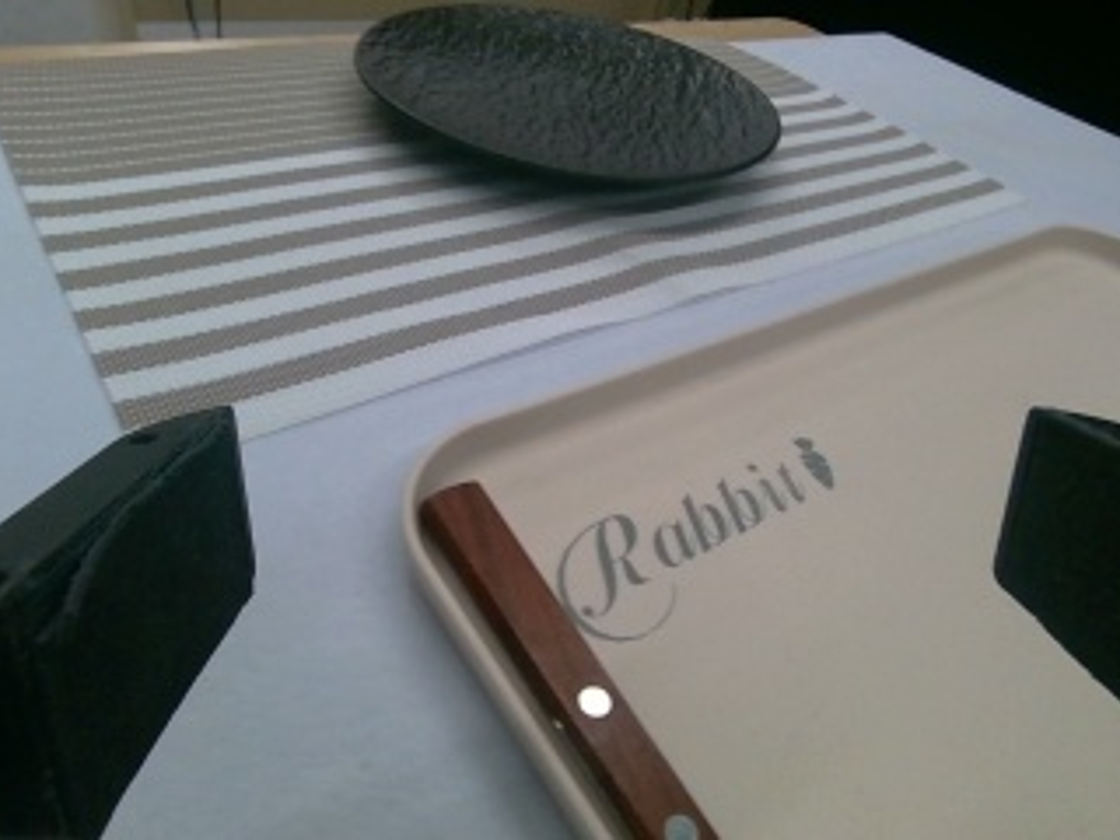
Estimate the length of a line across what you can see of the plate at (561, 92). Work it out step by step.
True size: about 20.4 cm
Edges: (361, 42), (776, 145)
Size in the image = sqrt((776 - 361)^2 + (145 - 42)^2) = 428 px
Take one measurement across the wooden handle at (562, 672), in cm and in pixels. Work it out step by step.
True size: about 1.3 cm
Edges: (534, 691), (589, 654)
Size in the image = sqrt((589 - 534)^2 + (691 - 654)^2) = 66 px
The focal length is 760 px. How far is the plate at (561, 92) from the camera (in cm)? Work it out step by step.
Depth = focal length * true size / size in the image = 760 * 20.4 / 428 = 36.2 cm
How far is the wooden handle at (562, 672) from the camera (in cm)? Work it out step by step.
Depth = focal length * true size / size in the image = 760 * 1.3 / 66 = 15.0 cm
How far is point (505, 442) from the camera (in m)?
0.206
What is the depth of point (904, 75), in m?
0.550
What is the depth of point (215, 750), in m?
0.145
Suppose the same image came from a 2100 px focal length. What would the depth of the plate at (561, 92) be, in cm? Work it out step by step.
Depth = focal length * true size / size in the image = 2100 * 20.4 / 428 = 100.1 cm
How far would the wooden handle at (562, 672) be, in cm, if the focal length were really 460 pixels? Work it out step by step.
Depth = focal length * true size / size in the image = 460 * 1.3 / 66 = 9.1 cm
